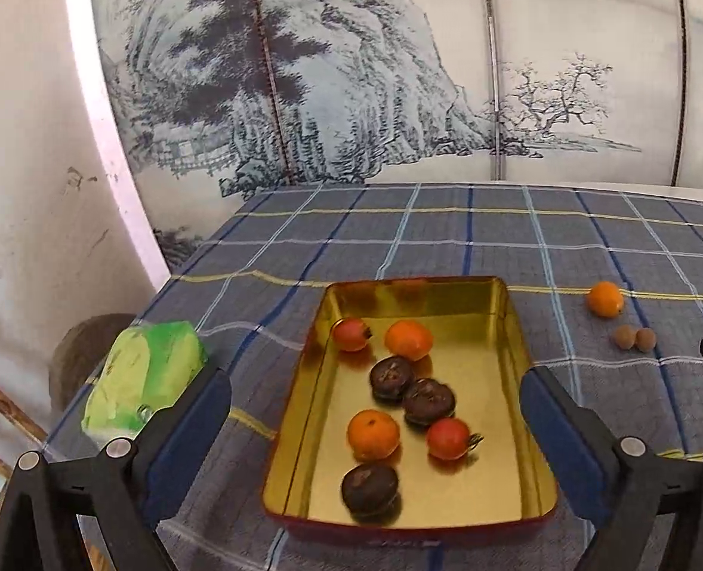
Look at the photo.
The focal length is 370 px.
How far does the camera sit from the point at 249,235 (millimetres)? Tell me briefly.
Roughly 616mm from the viewpoint.

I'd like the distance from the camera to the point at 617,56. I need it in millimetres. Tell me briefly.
It's about 531mm away.

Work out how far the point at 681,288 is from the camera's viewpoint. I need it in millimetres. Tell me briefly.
322mm from the camera.

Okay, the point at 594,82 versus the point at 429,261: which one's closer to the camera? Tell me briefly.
The point at 429,261, I think.

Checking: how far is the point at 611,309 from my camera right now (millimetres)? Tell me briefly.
That's 308mm.

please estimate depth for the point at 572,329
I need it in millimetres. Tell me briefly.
The point at 572,329 sits about 319mm away.

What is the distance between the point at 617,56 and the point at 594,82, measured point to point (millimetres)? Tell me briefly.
approx 93mm

